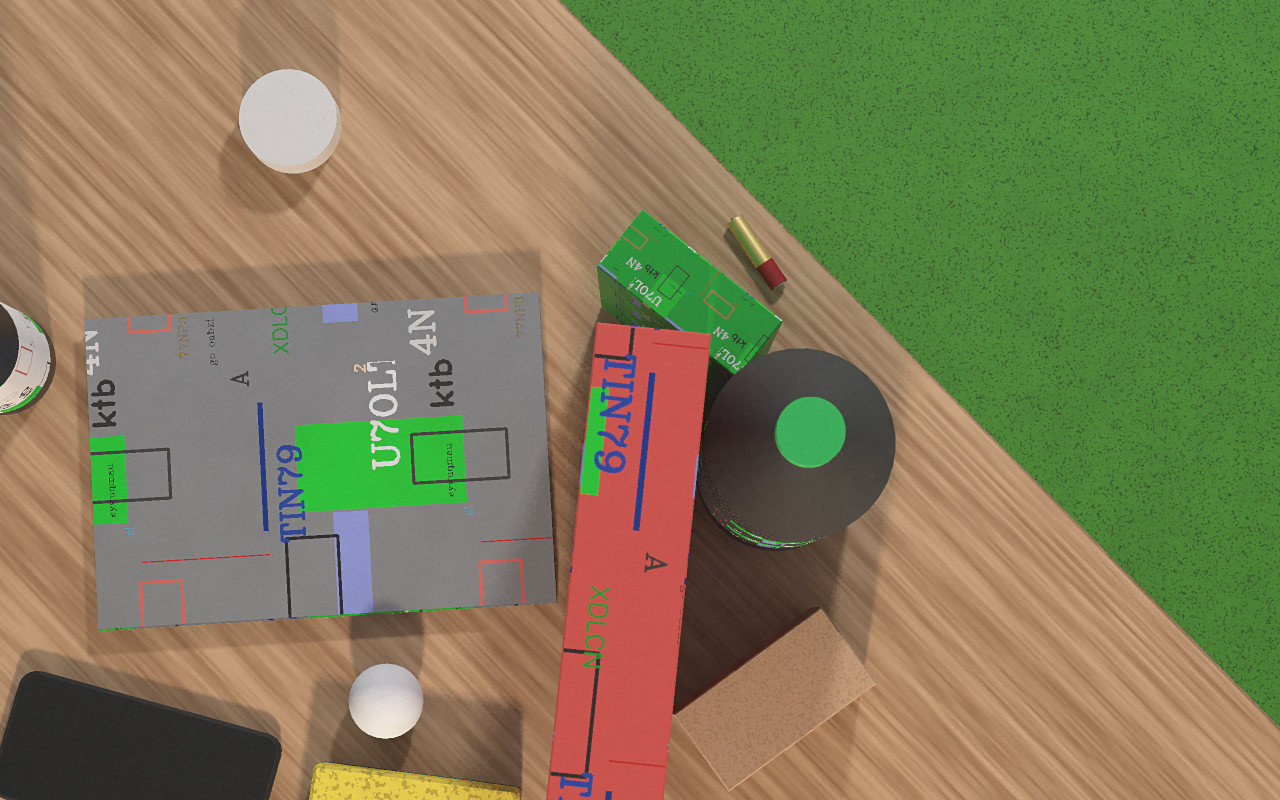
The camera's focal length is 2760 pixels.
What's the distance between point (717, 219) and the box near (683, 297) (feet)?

0.6

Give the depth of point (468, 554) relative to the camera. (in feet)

4.9

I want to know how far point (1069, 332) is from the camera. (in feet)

7.6

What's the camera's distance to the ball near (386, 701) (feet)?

4.8

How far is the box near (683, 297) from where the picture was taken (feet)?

4.4

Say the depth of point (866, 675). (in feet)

4.6

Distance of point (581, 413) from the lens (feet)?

5.0

